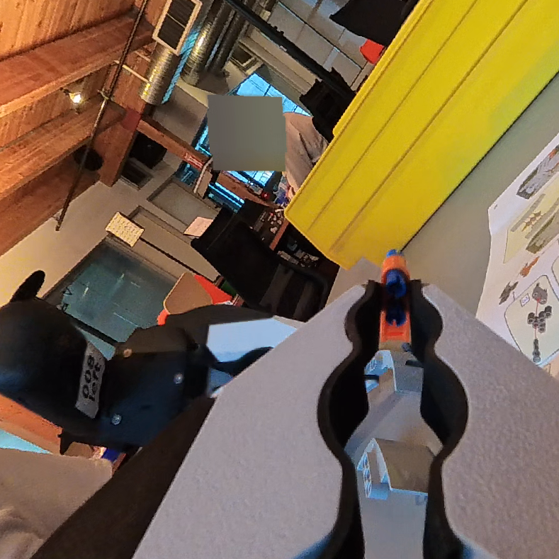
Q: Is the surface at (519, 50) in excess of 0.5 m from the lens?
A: No
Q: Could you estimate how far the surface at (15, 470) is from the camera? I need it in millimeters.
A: About 502 mm
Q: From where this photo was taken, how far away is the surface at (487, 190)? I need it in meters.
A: About 0.379 m
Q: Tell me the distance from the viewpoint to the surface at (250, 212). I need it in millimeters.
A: About 5154 mm
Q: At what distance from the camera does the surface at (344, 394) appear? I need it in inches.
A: About 3.9 in
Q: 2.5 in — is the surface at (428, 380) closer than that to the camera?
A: No
